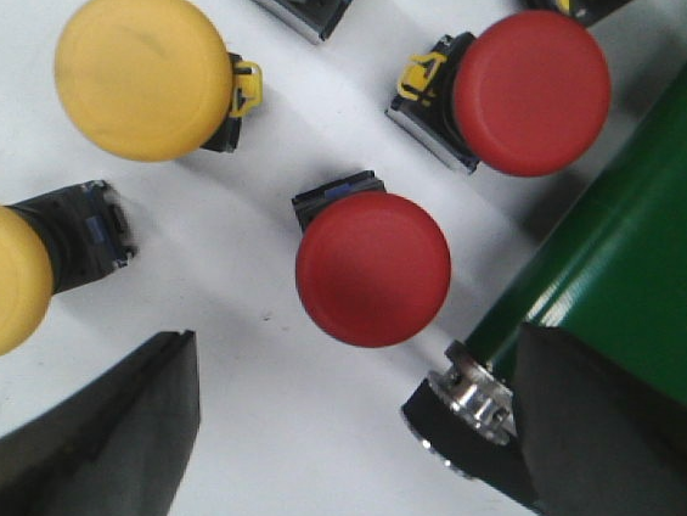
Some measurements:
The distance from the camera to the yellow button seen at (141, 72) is 5.1 in.
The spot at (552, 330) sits 4.5 in from the camera.
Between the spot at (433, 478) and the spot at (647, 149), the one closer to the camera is the spot at (647, 149).
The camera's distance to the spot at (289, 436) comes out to 9.0 in.
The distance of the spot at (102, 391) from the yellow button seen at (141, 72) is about 2.9 in.
